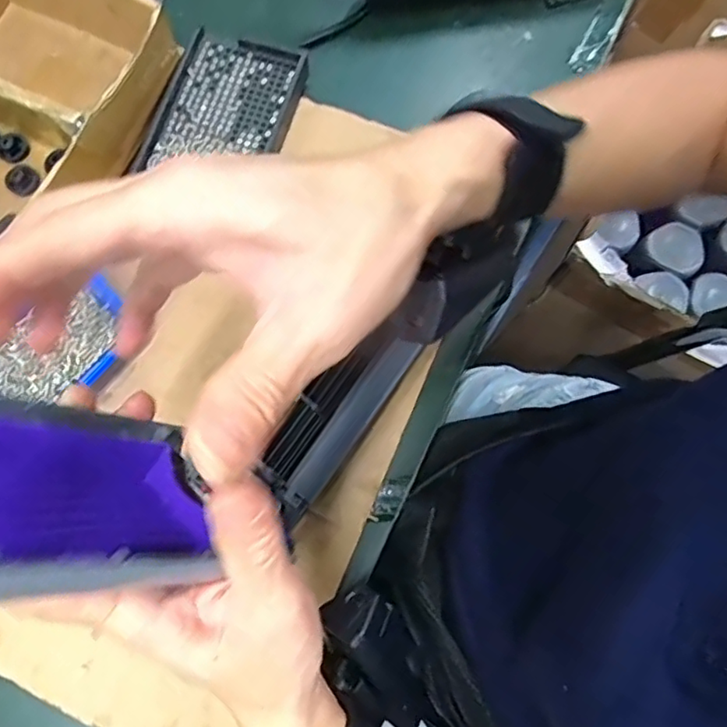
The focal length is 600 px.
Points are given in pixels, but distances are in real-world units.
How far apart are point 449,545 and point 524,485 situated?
69 millimetres

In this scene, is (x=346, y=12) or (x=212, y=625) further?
(x=346, y=12)

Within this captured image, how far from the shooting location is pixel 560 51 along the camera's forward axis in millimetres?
485

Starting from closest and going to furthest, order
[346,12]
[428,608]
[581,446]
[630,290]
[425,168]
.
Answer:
1. [425,168]
2. [581,446]
3. [428,608]
4. [346,12]
5. [630,290]

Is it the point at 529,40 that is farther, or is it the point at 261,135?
the point at 529,40

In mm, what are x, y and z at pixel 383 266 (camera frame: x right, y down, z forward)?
(5, -27, 168)

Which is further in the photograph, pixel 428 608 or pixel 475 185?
pixel 428 608

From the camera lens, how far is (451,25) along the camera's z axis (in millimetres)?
475

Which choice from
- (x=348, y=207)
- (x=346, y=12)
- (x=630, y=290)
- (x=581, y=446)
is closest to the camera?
(x=348, y=207)

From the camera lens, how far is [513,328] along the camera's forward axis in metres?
0.834

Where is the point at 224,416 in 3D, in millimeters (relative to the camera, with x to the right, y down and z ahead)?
(-36, 13, 149)

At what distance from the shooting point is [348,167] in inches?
7.04

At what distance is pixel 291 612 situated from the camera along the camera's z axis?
0.204 m

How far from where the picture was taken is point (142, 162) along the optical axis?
41.1 cm

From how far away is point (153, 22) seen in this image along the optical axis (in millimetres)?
377

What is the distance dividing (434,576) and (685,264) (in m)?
0.672

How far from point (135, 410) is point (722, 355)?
1.967ft

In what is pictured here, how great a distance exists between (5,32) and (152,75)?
0.160 meters

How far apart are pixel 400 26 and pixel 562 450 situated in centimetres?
34.0

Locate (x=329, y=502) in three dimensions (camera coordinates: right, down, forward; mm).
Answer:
(-22, 86, 375)

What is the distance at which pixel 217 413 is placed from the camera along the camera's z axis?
0.488 ft

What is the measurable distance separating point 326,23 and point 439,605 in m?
0.457

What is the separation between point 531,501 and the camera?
0.396 m
